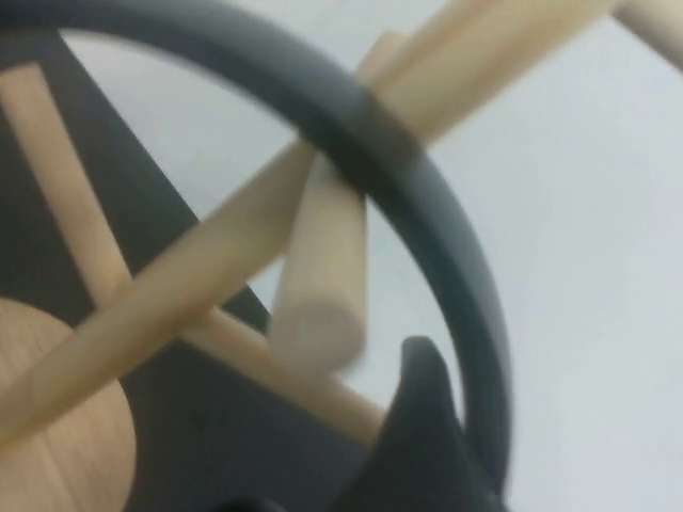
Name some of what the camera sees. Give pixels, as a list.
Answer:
- headband [470, 277]

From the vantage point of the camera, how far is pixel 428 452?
73mm

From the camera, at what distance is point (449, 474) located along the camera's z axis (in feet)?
0.223
